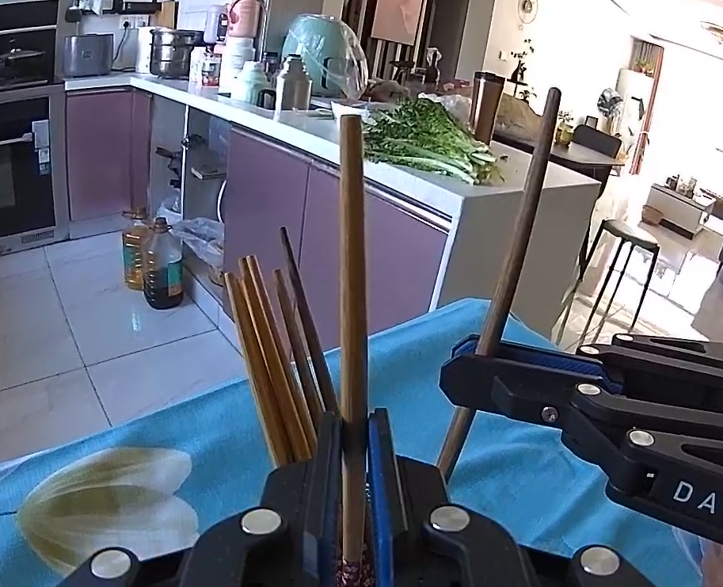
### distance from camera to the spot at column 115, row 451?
about 307 mm

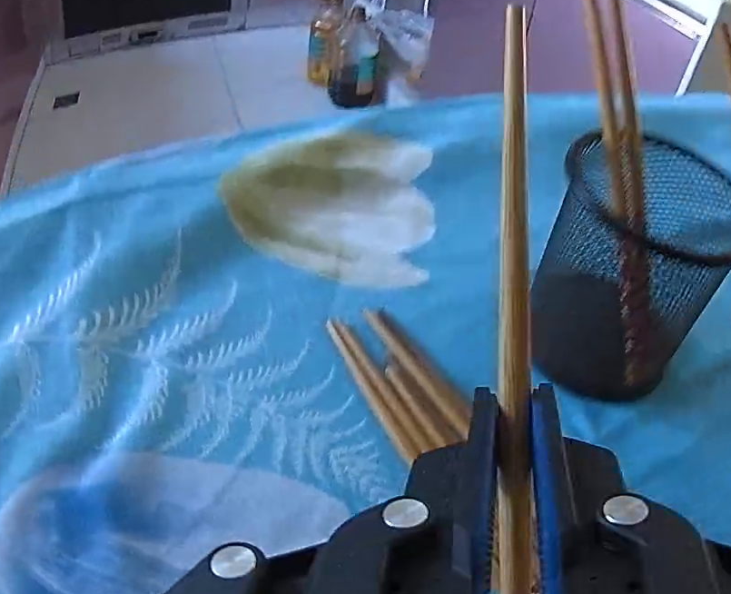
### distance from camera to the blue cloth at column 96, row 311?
about 248 mm

